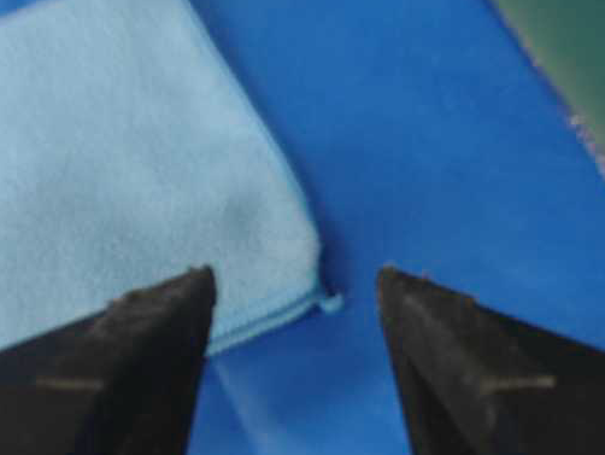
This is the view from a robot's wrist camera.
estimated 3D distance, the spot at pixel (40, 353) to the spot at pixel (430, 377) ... 55 millimeters.
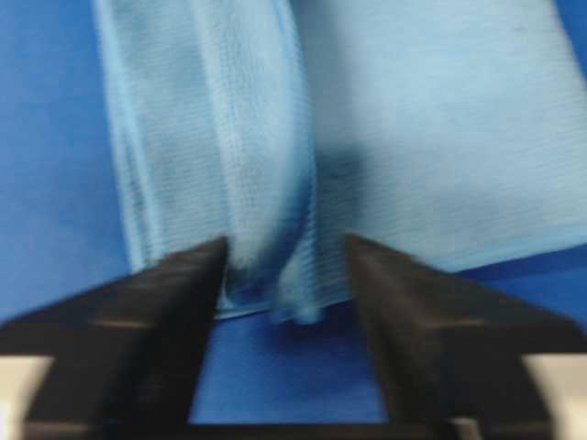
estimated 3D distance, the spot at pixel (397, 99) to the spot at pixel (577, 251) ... 80 millimeters.
